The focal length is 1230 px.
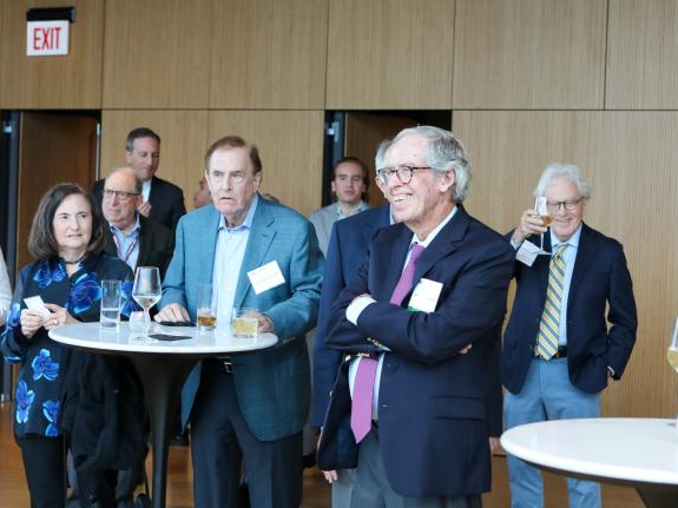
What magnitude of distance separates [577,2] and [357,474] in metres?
4.89

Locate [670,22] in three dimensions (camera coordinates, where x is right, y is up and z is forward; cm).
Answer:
(198, 138, 725)

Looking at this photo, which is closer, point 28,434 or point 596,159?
point 28,434

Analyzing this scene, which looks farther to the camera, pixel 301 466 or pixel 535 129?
pixel 535 129

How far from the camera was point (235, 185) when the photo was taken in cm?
416

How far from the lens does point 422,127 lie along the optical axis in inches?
133

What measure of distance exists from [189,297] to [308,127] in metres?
4.21

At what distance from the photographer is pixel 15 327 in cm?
419

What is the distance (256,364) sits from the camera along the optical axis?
13.6ft

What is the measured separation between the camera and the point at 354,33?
8181 millimetres

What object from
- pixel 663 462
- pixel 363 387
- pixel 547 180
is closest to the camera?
pixel 663 462

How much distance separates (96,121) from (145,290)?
640 cm

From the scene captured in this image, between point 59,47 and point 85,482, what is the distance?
5746 millimetres

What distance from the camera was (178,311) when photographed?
405 centimetres

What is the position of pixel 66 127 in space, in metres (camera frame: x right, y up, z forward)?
(-2.14, 0.99, 9.80)

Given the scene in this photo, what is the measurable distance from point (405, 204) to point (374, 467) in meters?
0.70

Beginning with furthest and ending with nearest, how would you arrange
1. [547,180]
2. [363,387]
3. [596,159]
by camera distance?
1. [596,159]
2. [547,180]
3. [363,387]

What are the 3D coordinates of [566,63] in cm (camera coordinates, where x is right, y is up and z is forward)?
(140, 118, 754)

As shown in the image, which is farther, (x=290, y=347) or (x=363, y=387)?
(x=290, y=347)

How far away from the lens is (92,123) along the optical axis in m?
10.1

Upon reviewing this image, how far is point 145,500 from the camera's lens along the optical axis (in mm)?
4132

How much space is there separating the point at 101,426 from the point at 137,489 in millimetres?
2608

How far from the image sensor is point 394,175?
3240 millimetres
